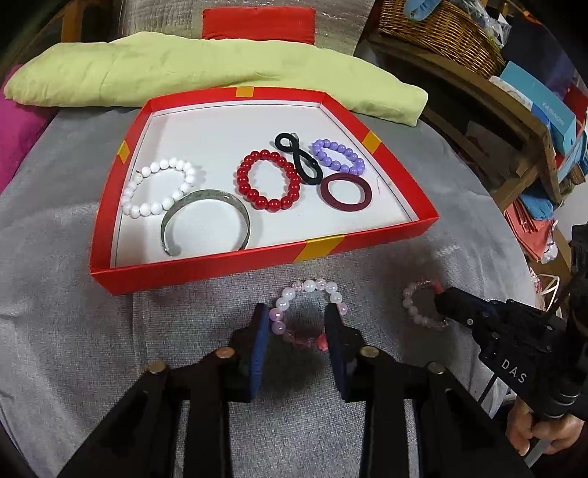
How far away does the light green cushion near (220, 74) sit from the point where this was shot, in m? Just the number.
0.247

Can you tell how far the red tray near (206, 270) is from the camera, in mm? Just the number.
119

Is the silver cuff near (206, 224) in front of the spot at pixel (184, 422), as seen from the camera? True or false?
false

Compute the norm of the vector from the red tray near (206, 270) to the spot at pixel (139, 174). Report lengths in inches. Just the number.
4.7

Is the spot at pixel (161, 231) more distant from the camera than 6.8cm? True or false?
true

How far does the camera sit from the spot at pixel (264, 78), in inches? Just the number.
11.1

